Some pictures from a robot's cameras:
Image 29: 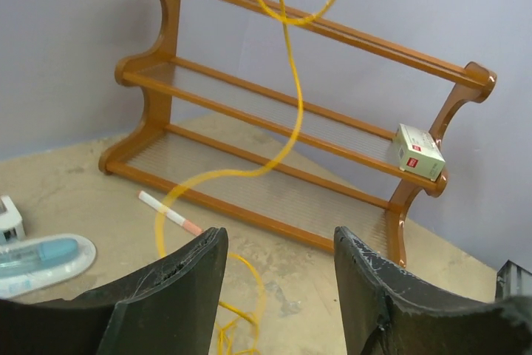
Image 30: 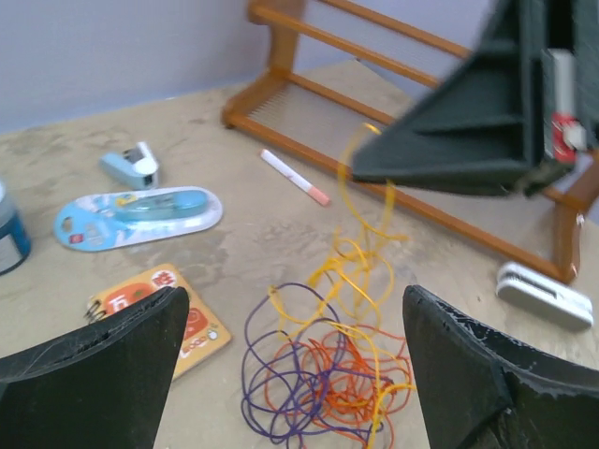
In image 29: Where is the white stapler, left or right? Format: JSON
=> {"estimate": "left"}
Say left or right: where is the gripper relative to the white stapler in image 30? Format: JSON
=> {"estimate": "left"}
